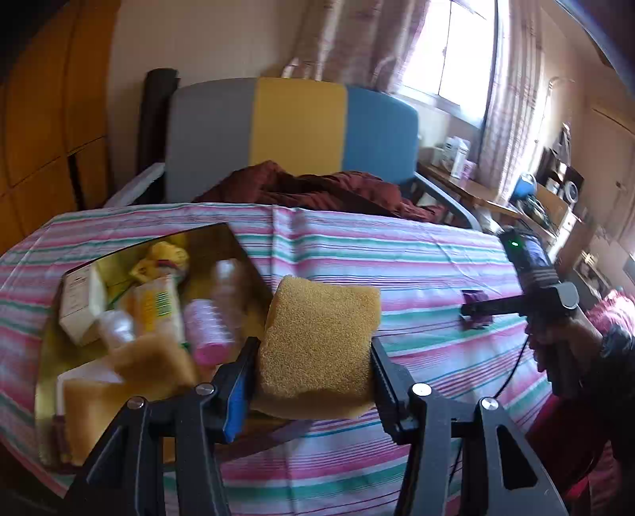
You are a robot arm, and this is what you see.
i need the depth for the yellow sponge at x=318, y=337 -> Around 4 inches.
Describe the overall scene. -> A black gripper holds a tan sponge above a table covered with a striped cloth, next to an open box of assorted items. A chair with a grey, yellow and blue backrest stands behind the table, with a dark red cloth in front of it. At the right, a person's hand grips a black handheld device, and a curtained window lets in light.
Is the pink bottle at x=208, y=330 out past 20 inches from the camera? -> no
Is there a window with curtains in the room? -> Yes, there is.
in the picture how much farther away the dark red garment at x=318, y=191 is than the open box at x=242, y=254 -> The dark red garment at x=318, y=191 is farther by 13 inches.
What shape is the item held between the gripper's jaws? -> It is a rectangular block with rounded corners.
